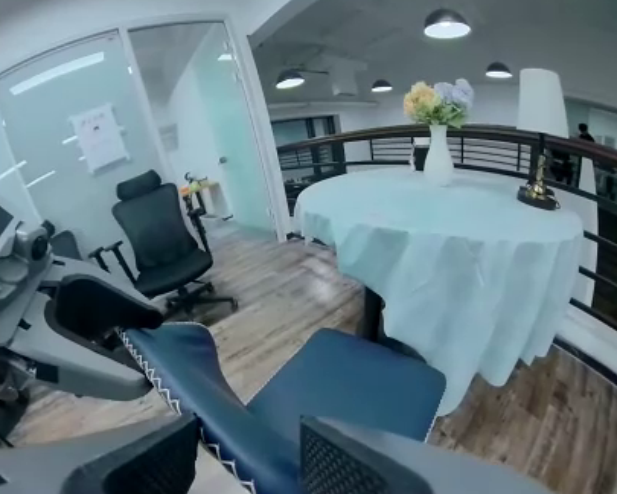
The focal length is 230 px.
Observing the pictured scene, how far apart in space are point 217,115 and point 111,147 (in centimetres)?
140.6

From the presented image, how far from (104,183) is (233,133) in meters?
1.471

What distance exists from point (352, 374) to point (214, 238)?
296.1 centimetres

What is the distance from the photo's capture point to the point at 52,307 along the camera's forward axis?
0.293 ft

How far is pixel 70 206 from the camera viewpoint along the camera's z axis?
3.772 ft

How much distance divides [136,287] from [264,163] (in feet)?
5.450

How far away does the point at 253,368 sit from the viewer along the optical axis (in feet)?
3.377

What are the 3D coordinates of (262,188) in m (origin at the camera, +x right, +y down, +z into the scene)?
(-0.460, -0.629, 2.441)

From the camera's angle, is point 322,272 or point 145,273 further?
point 322,272

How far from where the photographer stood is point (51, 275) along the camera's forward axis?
107 millimetres

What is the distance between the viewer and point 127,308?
15.3 cm

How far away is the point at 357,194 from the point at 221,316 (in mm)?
1201

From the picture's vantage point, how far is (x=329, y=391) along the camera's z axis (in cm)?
46.6

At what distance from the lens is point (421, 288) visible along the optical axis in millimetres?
498

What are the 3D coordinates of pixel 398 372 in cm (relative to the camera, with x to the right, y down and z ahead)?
(23.4, 29.1, 51.4)

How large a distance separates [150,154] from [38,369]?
1988 mm

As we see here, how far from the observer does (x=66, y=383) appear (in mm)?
70

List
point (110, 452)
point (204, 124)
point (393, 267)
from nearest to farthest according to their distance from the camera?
point (110, 452) < point (393, 267) < point (204, 124)

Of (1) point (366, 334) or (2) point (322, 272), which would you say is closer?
(1) point (366, 334)

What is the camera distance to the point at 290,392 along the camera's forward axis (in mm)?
472

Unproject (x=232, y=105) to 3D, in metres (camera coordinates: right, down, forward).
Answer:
(-0.696, -1.488, 2.216)

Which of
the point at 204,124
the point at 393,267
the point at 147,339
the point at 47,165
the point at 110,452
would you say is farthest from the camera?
the point at 204,124

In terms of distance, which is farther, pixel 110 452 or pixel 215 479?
pixel 215 479
